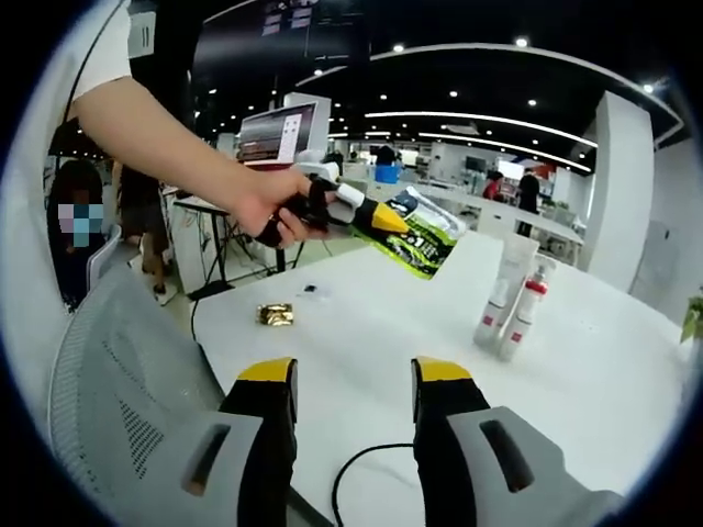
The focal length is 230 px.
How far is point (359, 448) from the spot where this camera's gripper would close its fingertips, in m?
0.149

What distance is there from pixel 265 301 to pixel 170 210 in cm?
157.9

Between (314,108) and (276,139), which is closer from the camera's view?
(314,108)

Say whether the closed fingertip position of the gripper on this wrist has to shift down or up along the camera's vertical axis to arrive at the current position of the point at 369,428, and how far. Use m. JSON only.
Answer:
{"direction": "down", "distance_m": 0.130}

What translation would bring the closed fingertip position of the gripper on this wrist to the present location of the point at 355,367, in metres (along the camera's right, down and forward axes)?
(-0.009, 0.091, 0.163)

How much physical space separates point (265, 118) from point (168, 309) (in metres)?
1.683

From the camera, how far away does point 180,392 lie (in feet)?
0.655

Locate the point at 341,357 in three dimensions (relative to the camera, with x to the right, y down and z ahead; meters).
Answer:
(-0.018, 0.138, 0.306)

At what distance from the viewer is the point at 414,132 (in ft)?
16.325

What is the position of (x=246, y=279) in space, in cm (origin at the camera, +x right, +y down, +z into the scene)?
(-93.8, 17.8, 188.2)

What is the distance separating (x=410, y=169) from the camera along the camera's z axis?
513.5 centimetres

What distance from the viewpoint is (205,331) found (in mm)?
315

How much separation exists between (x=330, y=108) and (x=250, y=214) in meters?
5.278

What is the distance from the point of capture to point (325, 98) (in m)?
4.229

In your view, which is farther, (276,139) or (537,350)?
(276,139)

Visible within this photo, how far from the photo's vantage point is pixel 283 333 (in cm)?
34.1

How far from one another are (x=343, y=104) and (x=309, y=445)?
6110mm

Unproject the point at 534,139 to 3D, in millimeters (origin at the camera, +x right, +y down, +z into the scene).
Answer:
(4554, -3008, 3938)

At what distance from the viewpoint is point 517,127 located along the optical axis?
3.992 metres

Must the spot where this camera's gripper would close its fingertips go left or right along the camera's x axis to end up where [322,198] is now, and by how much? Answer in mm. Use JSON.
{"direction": "left", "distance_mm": 48}

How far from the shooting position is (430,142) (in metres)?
4.940

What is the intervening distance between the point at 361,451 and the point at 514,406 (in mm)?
210

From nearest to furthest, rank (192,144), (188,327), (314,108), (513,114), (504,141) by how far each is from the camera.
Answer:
(192,144)
(314,108)
(188,327)
(513,114)
(504,141)

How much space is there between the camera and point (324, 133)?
4434 millimetres

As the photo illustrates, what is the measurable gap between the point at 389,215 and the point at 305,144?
1.333 feet

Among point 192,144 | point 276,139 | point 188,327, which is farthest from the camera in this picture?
point 188,327

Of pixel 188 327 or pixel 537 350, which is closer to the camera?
pixel 537 350
